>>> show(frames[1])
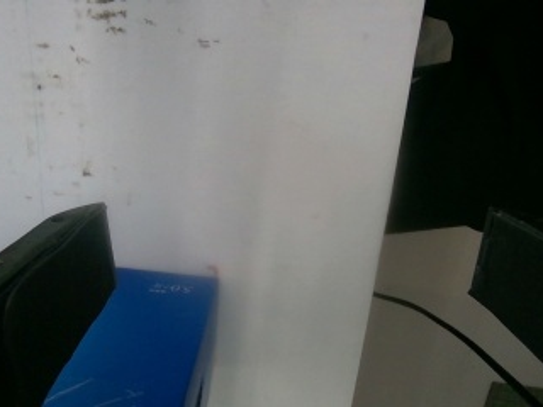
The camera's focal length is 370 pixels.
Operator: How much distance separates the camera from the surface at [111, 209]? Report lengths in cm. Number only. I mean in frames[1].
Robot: 31.2
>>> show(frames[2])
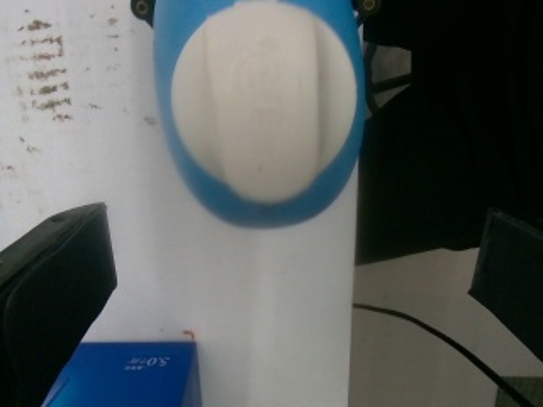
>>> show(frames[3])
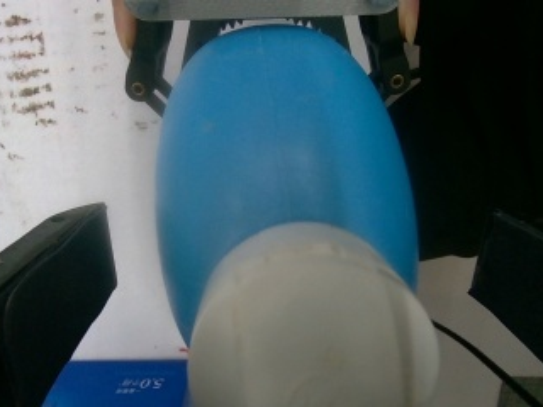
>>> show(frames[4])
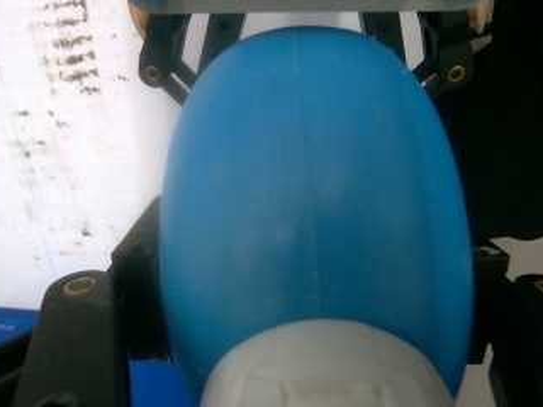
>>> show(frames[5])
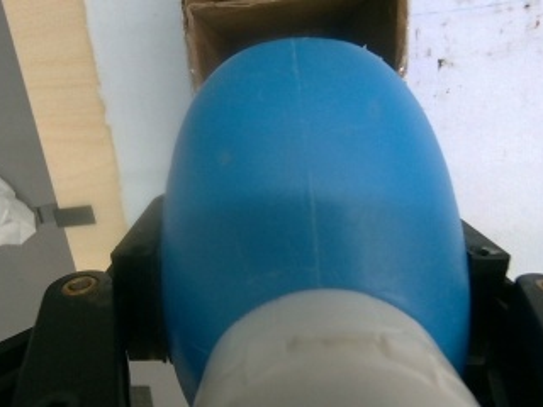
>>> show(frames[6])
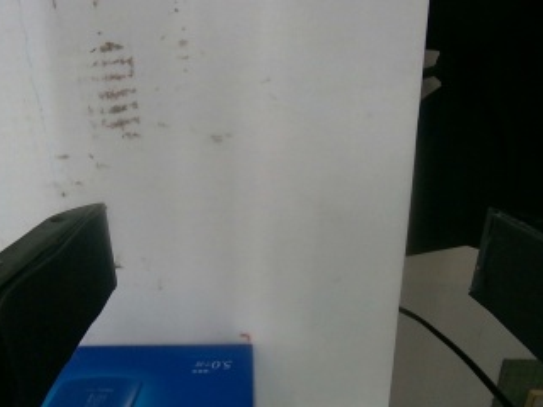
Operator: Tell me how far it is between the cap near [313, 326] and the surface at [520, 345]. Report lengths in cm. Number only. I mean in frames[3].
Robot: 134.0
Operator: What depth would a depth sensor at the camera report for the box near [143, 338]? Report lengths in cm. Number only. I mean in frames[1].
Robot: 23.3
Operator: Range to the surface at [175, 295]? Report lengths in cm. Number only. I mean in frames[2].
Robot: 31.7
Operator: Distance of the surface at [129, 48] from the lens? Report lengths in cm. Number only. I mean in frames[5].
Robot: 32.7
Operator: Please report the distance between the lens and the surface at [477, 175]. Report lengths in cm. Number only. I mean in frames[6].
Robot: 42.9
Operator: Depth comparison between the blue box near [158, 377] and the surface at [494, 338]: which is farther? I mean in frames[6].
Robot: surface at [494, 338]
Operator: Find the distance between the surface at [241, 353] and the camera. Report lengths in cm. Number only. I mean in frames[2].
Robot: 33.3
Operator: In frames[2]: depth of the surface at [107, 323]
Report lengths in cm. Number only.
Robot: 31.9
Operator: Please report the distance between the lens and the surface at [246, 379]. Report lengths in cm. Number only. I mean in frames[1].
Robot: 35.7
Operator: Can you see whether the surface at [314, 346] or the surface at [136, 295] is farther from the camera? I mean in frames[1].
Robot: surface at [314, 346]
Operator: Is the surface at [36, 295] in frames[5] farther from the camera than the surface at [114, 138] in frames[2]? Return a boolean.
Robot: True
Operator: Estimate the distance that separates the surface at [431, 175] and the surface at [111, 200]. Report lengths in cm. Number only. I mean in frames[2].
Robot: 33.0
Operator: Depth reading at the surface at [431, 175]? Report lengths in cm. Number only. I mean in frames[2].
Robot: 41.3
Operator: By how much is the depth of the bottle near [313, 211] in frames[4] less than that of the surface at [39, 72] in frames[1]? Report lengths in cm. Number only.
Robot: 21.6
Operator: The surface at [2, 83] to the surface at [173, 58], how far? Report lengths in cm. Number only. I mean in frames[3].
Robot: 12.1
